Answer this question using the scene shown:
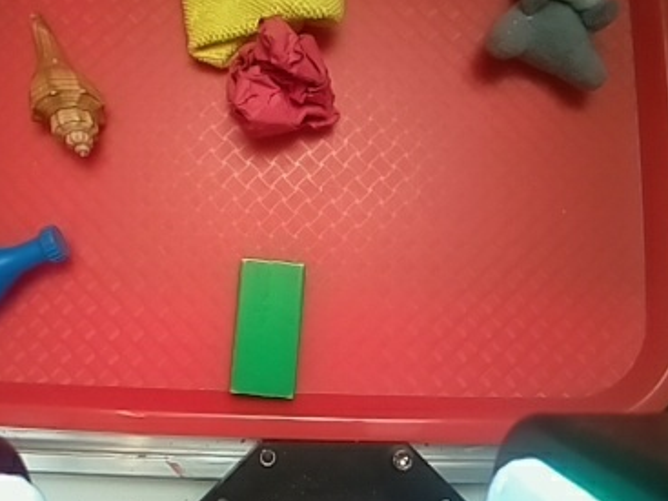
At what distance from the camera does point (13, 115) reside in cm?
29.7

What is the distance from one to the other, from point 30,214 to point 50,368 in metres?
0.081

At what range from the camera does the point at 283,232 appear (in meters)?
0.308

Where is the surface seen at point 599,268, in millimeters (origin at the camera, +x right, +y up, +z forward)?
(138, -9, 327)

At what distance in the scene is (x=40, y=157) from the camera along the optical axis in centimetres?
29.7

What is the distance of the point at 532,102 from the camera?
1.086 feet

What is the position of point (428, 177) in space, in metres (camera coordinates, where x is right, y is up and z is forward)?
(0.049, 0.038, 0.320)

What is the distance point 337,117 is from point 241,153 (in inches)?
2.08

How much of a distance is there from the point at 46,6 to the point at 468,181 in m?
0.244

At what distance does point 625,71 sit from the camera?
0.339 m

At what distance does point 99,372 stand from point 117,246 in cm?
6.5

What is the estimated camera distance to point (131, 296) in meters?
0.297

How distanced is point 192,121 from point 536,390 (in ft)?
0.735

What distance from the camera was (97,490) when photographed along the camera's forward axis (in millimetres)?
295

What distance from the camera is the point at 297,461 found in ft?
0.938

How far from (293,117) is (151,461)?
0.187 m

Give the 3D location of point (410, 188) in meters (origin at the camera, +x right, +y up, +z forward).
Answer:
(0.040, 0.032, 0.318)

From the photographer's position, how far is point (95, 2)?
0.307 meters
